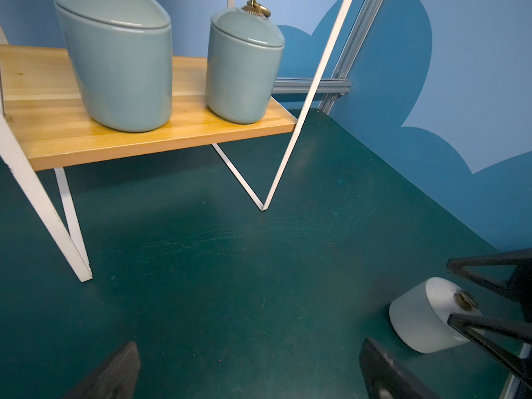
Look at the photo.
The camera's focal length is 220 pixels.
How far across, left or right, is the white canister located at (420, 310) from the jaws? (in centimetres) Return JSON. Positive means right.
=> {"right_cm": 21.8}
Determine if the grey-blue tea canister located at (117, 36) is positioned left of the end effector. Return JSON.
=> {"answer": true}
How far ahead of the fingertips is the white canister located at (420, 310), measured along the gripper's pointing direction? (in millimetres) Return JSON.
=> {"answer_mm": 140}
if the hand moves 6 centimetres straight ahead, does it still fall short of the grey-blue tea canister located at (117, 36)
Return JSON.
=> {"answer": true}
